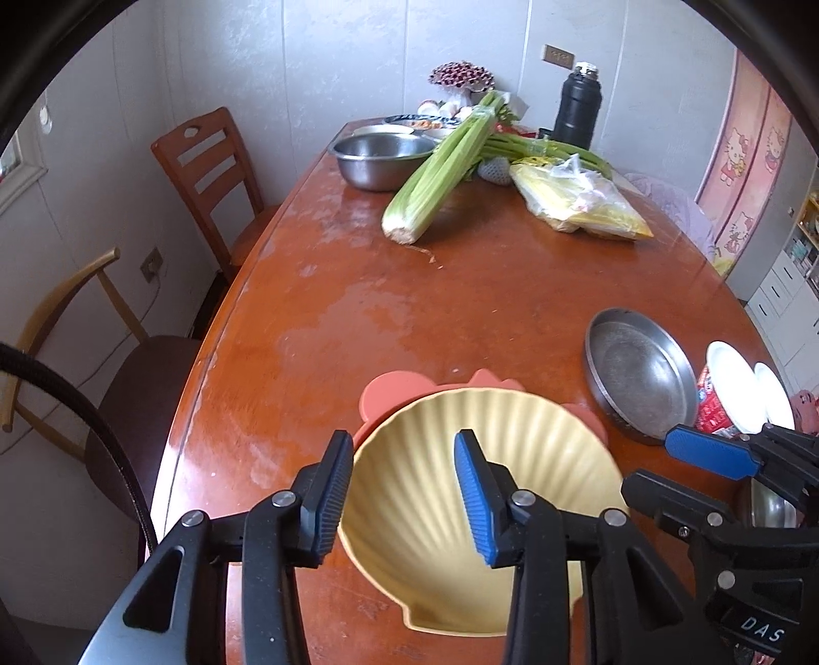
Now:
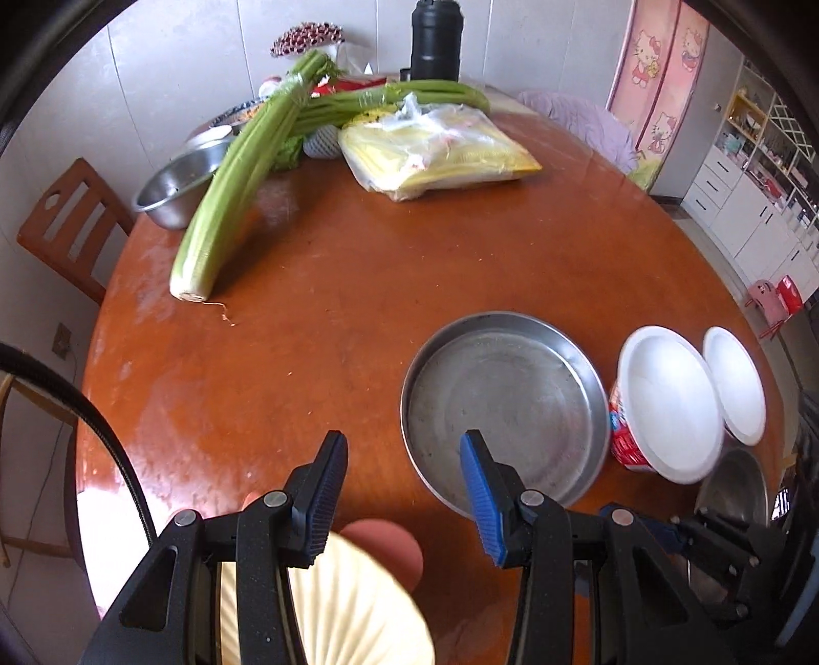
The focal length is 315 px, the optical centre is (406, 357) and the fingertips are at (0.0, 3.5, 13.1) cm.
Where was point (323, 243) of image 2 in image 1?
[506, 239]
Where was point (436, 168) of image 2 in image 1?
[592, 214]
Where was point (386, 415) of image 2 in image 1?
[565, 355]
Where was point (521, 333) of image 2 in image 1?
[645, 333]
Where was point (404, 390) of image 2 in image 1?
[588, 336]
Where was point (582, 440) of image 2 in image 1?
[680, 410]
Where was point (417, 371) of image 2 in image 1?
[592, 329]
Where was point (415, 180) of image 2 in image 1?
[577, 218]
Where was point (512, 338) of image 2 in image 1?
[639, 335]
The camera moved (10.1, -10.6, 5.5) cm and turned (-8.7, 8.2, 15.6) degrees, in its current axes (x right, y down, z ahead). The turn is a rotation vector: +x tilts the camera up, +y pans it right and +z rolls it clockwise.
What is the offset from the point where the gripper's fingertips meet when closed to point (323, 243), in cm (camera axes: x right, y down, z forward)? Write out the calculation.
Match in image 1: (506, 239)
Lens distortion: too large to triangulate
Depth ≈ 27.3 cm
Right of the camera ≈ -7.7 cm
Down from the camera ≈ -10.6 cm
From the fingertips = (right, down, depth) − fingertips = (-7.7, -10.6, 27.3) − (0.0, 3.5, 13.1) = (-7.7, -14.1, 14.2) cm
If I closed now, would that point be between the fingertips? no
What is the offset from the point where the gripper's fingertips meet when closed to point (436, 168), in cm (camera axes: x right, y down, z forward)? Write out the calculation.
Match in image 1: (592, 214)
Lens distortion: too large to triangulate
Depth ≈ 26.5 cm
Right of the camera ≈ 2.9 cm
Down from the camera ≈ -18.4 cm
From the fingertips = (right, down, depth) − fingertips = (2.9, -18.4, 26.5) − (0.0, 3.5, 13.1) = (2.9, -21.9, 13.4) cm
If I closed now, would that point be between the fingertips? no
